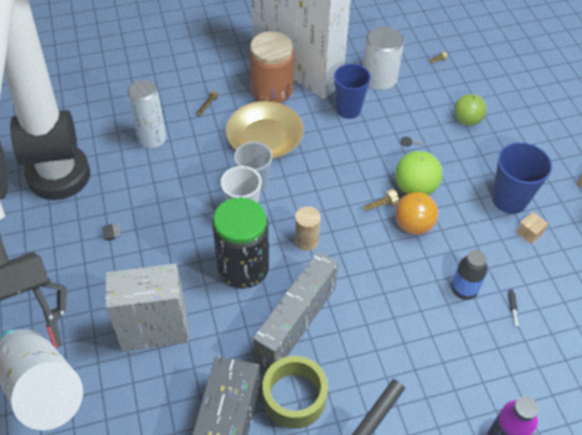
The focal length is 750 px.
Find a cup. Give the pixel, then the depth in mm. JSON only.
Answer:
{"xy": [350, 97], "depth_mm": 1412}

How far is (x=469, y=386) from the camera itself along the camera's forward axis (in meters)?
1.15

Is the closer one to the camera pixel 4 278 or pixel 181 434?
pixel 4 278

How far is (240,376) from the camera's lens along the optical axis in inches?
42.38

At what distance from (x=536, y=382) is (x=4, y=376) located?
771mm

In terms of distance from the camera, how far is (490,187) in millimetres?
1377

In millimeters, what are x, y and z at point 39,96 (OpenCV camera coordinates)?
(-407, -197, 1206)

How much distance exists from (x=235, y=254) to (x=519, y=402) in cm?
46.2

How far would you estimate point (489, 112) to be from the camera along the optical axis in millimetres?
1488

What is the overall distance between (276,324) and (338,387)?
14.3 cm

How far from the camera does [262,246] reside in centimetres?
116.4

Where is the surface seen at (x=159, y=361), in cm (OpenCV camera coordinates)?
(-20.5, 22.5, 116.9)

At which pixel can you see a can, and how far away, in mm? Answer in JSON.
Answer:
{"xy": [147, 113], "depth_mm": 1341}

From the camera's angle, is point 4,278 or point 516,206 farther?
point 516,206

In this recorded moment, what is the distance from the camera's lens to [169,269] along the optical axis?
3.595ft

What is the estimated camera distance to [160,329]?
44.71 inches

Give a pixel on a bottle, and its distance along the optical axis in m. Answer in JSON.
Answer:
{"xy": [36, 379], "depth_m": 0.828}

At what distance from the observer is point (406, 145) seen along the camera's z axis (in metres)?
1.43

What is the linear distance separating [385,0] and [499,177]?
0.60 metres
